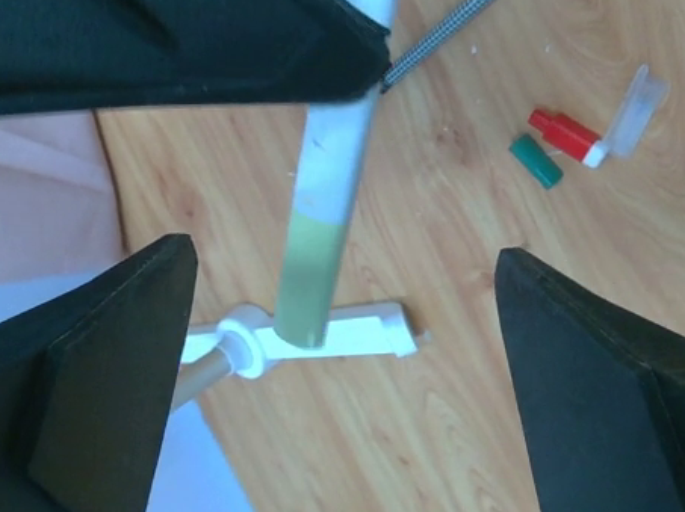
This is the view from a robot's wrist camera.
Input: Teleop check — nudging the hand 10 inches forward, would it still be short of the green cap @ 528,153? Yes or no?
Output: no
Input: Figure out whether the green cap @ 528,153 lies left or right of the hand. Answer in a sentence.
Output: To reach the green cap @ 528,153, the hand has to go right.
